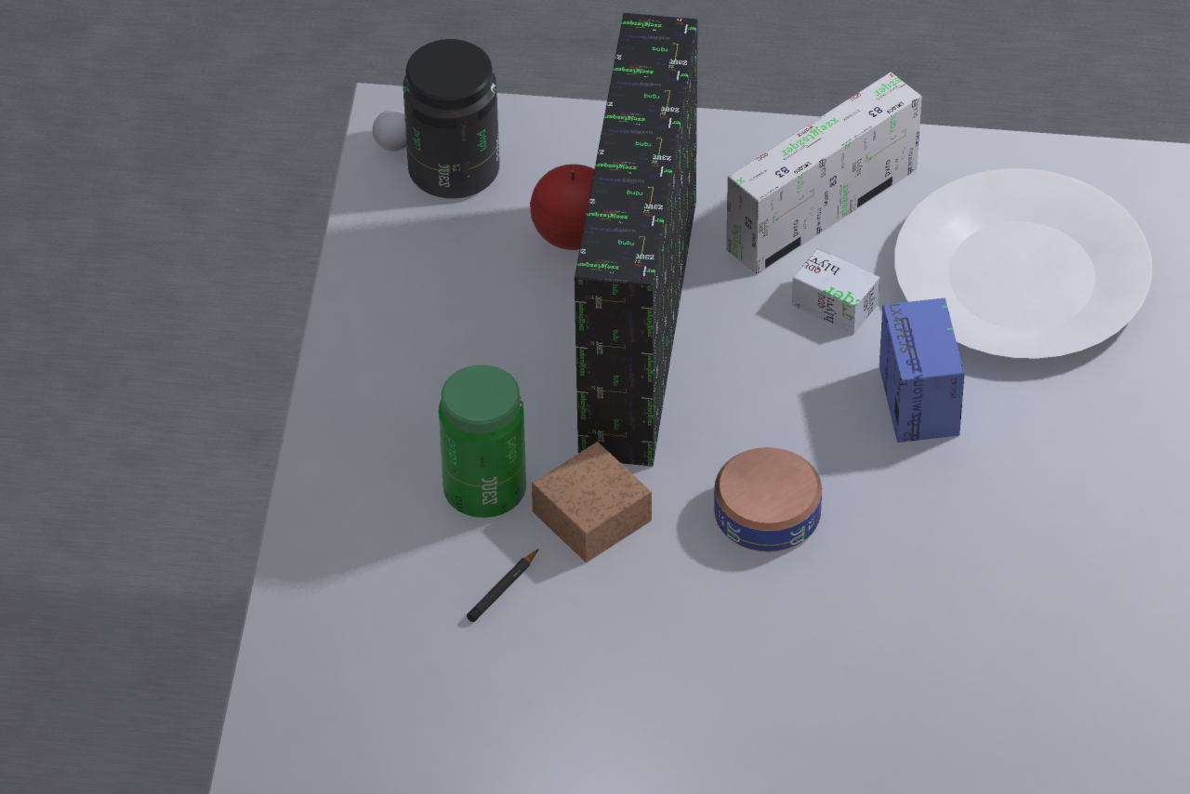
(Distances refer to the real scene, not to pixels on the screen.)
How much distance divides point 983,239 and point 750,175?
0.702ft

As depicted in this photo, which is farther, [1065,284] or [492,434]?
[1065,284]

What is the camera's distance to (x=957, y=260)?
3.698m

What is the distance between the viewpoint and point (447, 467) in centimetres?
349.6

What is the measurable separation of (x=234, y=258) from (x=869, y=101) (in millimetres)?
1080

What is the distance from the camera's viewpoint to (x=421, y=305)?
367.7cm

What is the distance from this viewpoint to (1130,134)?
184.75 inches

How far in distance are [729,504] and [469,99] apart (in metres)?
0.430

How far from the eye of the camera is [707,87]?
474.5cm

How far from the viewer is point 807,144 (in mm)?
3668

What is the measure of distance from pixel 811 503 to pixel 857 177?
0.351 m

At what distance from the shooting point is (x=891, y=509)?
3530 mm

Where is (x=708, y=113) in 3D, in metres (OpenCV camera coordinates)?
(0.098, -0.243, 3.818)

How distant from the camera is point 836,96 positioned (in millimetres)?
4734

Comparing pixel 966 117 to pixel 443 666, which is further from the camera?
pixel 966 117

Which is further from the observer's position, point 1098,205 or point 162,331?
point 162,331

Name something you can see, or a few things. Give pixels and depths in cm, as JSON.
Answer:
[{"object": "jar", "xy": [482, 441], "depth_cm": 345.0}]

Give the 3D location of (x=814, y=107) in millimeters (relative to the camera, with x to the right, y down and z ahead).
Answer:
(234, -308, 4724)
